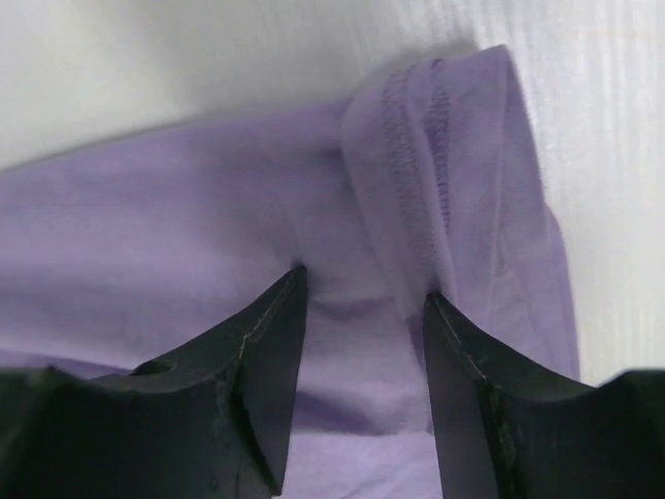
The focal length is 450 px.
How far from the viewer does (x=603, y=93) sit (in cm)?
12.2

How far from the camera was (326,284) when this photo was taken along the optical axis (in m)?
0.151

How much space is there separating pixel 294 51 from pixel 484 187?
65 millimetres

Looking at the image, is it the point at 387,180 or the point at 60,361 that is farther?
the point at 60,361

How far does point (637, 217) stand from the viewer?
13.9 centimetres

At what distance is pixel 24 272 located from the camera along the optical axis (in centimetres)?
15.5

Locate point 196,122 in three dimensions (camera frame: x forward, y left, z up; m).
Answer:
(0.130, 0.038, 0.036)

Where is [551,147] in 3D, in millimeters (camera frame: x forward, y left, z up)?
(129, -66, 31)

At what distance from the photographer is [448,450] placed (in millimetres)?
94

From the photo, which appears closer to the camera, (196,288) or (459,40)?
(459,40)

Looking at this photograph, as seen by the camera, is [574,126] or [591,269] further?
[591,269]

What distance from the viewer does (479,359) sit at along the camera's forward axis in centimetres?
8.7

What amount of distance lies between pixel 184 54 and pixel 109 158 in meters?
0.038

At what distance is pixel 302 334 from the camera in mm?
121

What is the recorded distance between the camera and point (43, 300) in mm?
159

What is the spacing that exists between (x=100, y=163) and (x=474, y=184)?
0.359ft

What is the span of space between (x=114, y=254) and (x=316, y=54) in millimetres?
90

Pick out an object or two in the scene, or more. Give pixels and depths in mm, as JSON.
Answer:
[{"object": "lavender cloth", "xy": [191, 218], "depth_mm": 145}, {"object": "stitched hem", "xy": [415, 135], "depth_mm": 119}]
